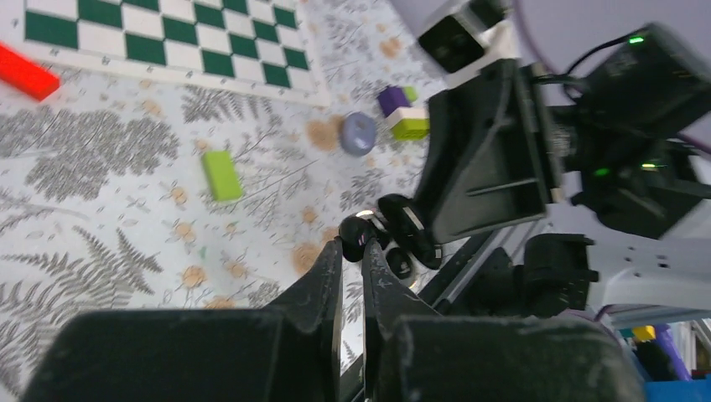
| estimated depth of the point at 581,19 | 57.3 centimeters |
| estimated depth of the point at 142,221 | 30.4 centimeters |
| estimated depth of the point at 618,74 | 23.9 centimeters |
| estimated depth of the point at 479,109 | 22.4 centimeters |
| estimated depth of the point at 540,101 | 22.6 centimeters |
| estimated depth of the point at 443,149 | 24.4 centimeters |
